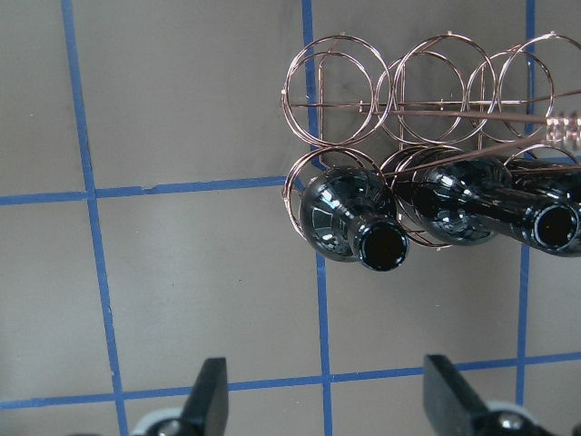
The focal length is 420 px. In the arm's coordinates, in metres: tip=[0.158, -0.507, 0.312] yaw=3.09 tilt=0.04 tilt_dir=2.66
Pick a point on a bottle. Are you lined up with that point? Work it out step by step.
Bottle: at (359, 224)
Where the gripper would land: (294, 239)
Offset right in the image ≈ 0.028 m
Offset up in the image ≈ 0.046 m
Image right, in the arm's axes = (cos(yaw), sin(yaw)) = (cos(3.09), sin(3.09)) = (-0.999, 0.052)
Image up, in the arm's axes = (-sin(yaw), cos(yaw)) = (-0.052, -0.999)
Move = offset right · image right + offset up · image up = 0.028 · (-0.999, 0.052) + 0.046 · (-0.052, -0.999) = (-0.030, -0.044) m
Target = tip + move = (0.158, -0.507) + (-0.030, -0.044) = (0.128, -0.551) m
Length of the move = √((-0.030)² + (-0.044)²) = 0.053 m
Lined up (within 0.02 m)? 0.053 ≥ 0.02, so no
